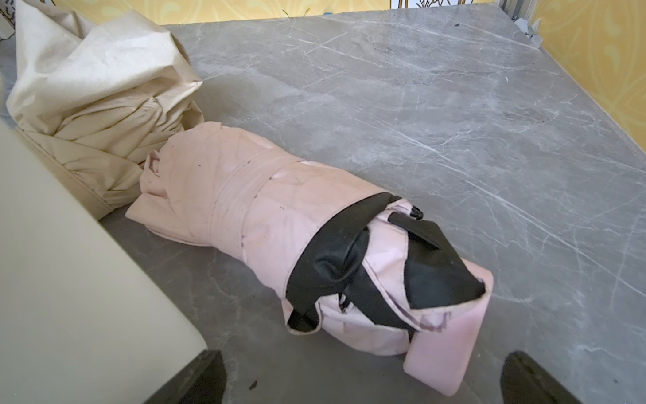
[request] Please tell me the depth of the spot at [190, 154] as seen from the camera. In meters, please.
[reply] 0.172 meters
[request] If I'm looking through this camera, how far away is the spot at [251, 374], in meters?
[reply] 0.154 meters
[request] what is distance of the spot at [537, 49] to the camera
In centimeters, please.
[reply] 30.5 centimeters
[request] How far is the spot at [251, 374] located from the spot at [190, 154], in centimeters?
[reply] 11.2 centimeters
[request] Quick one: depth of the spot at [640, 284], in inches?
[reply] 5.9 inches
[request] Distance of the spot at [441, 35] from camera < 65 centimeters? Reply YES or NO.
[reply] YES
